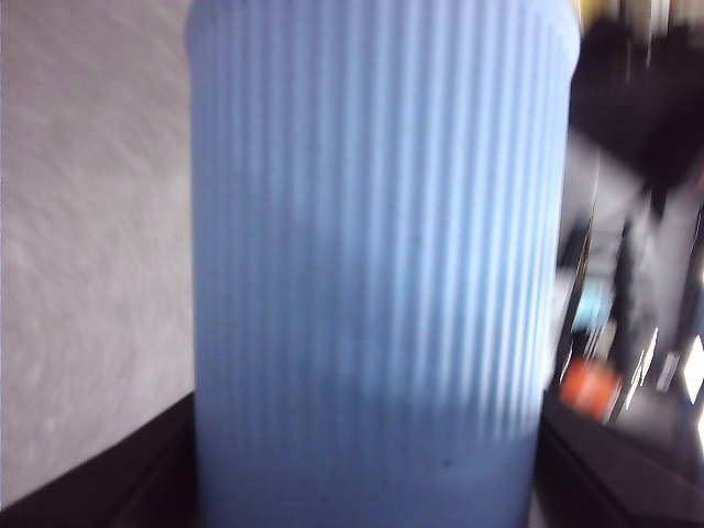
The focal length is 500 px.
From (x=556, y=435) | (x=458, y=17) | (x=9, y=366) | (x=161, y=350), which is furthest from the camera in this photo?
(x=161, y=350)

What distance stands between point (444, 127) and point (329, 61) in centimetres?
1.7

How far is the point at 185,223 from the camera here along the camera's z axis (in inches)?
11.27

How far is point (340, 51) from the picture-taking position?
0.065 metres

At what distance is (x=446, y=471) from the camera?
0.074 m

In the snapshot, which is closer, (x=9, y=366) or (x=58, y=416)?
(x=9, y=366)

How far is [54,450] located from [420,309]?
0.242 m

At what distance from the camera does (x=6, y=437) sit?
213 millimetres

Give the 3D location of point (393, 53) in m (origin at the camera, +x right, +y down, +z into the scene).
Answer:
(0.003, -0.027, 0.065)

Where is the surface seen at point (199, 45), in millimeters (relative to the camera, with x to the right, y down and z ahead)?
(-25, -33, 76)

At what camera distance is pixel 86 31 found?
22.1cm

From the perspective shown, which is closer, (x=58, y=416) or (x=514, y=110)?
(x=514, y=110)

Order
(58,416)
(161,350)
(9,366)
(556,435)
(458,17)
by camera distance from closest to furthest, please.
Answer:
1. (458,17)
2. (556,435)
3. (9,366)
4. (58,416)
5. (161,350)

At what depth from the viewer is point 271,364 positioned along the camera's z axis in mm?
73

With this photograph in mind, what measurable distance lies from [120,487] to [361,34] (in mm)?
74

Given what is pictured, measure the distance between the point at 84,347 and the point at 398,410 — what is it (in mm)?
221

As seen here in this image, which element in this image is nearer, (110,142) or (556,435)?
(556,435)

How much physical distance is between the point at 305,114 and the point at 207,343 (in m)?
0.040

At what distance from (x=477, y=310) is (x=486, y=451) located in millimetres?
23

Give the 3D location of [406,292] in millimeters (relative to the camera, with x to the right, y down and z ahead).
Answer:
(6, 4, 69)

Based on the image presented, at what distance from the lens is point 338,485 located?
0.237 feet

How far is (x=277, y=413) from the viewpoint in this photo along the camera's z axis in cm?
7.3

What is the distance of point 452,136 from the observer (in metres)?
0.067
